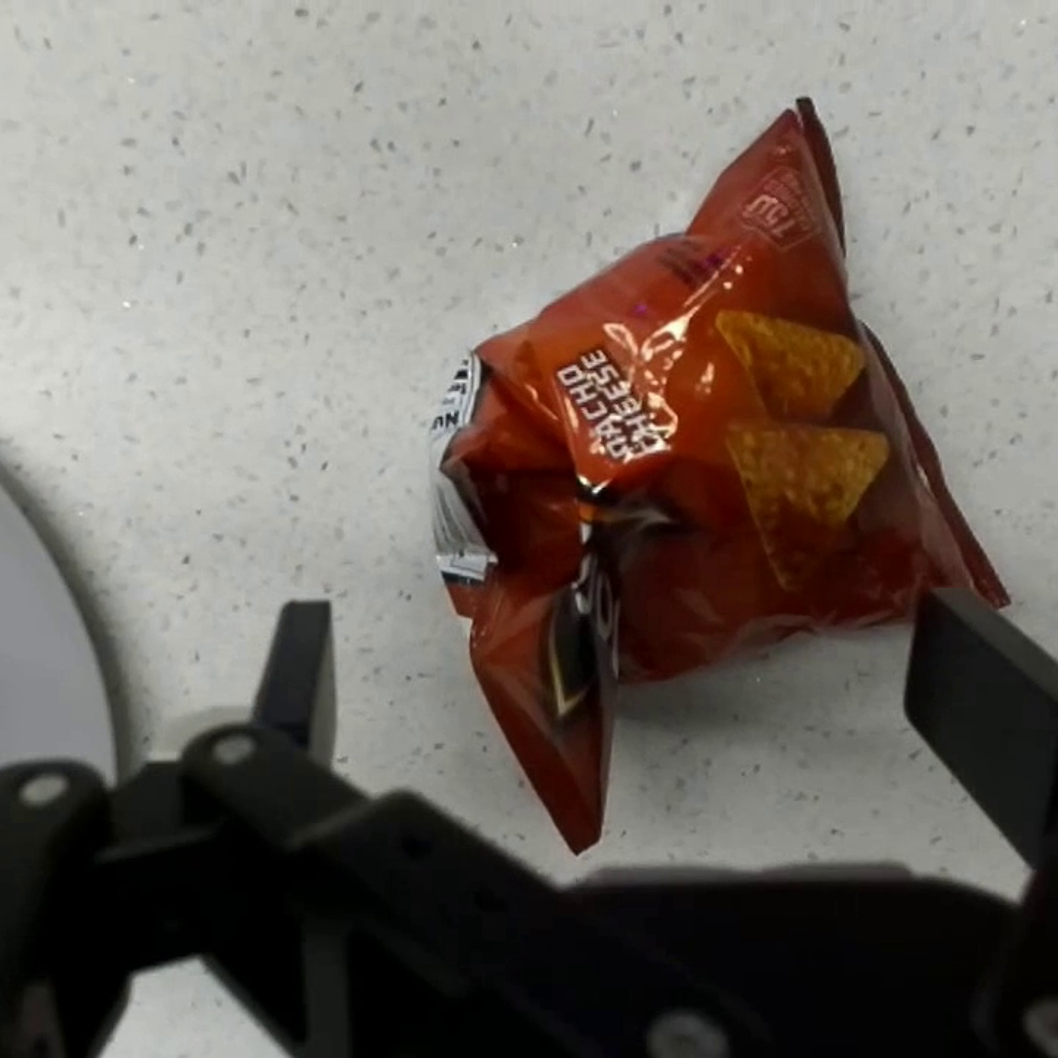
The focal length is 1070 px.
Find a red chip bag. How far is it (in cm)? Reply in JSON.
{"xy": [722, 443], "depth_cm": 22.4}
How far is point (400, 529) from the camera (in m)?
0.29
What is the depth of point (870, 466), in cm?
24.2
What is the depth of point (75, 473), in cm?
28.4
